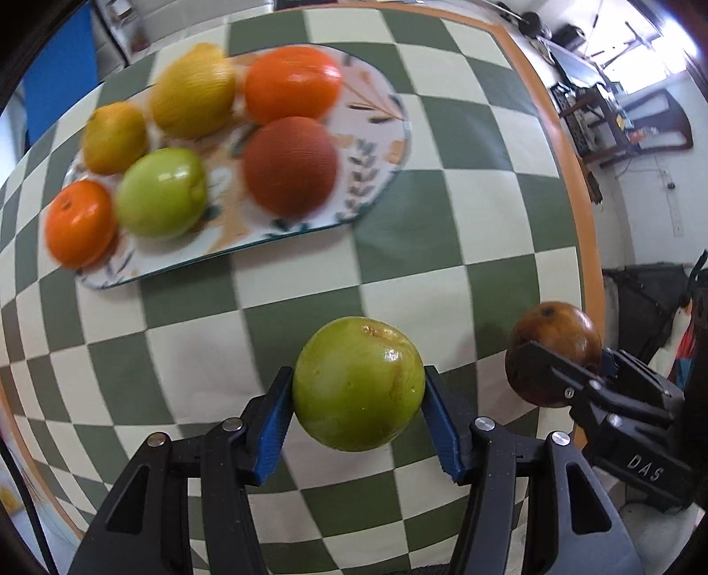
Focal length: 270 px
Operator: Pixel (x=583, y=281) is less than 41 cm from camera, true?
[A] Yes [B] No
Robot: [A]
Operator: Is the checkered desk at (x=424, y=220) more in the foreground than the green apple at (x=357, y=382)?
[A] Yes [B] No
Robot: [B]
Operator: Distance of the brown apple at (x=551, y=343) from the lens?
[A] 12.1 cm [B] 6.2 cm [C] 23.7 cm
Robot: [A]
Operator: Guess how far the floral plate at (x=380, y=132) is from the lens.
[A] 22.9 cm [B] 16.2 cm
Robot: [B]
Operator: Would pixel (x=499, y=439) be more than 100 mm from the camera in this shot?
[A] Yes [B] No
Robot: [B]
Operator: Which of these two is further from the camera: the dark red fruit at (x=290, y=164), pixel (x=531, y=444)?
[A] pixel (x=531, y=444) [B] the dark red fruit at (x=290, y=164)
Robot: [B]
